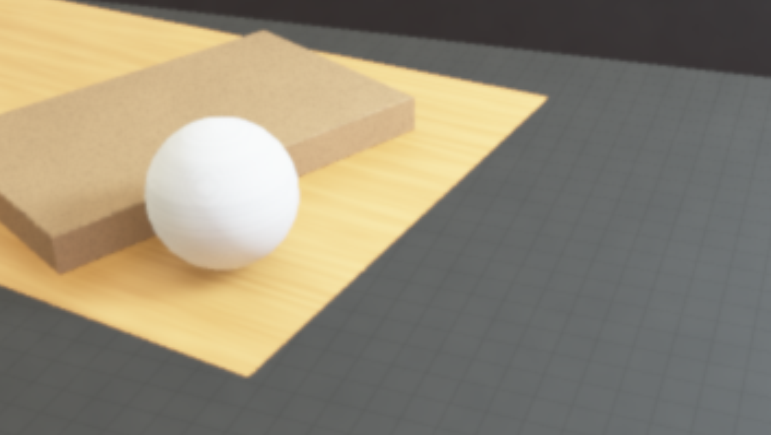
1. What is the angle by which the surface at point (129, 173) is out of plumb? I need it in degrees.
90
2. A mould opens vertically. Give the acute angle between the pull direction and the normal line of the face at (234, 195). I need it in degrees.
64
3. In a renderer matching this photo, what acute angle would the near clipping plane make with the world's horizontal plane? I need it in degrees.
60
